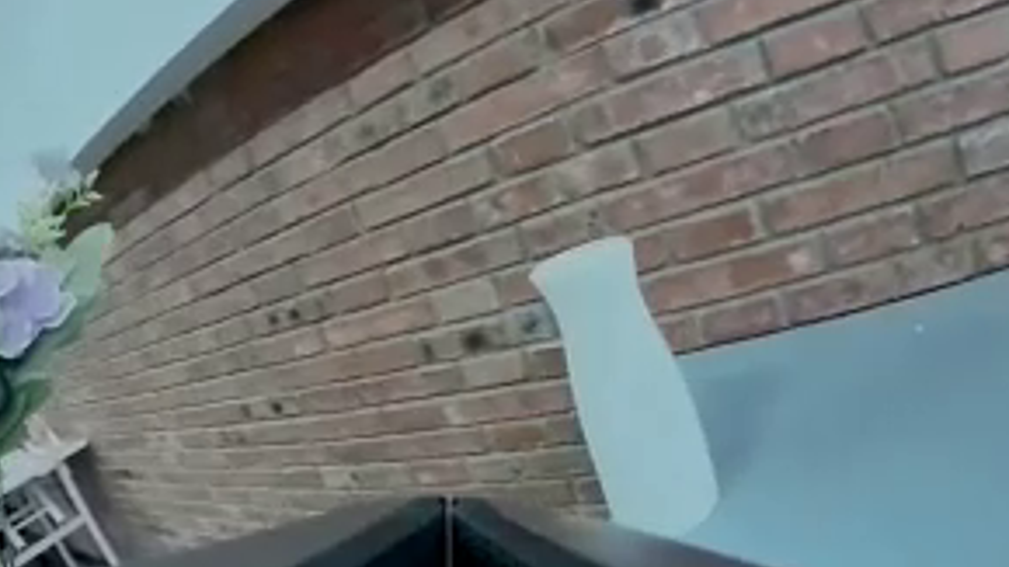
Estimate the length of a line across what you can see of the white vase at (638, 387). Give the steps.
Real size ≈ 8.5 cm
Opposite edges: (574, 409), (679, 373)
Size in the image = √((679 − 574)² + (409 − 373)²) = 111 px
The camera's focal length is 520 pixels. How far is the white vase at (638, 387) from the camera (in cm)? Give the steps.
Distance = focal length × real size ÷ size in the image = 520 × 8.5 ÷ 111 = 39.8 cm
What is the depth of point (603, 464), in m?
0.38
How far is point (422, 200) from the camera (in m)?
0.76
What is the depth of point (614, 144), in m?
0.63
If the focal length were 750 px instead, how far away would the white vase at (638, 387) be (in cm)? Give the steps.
Distance = focal length × real size ÷ size in the image = 750 × 8.5 ÷ 111 = 57.4 cm
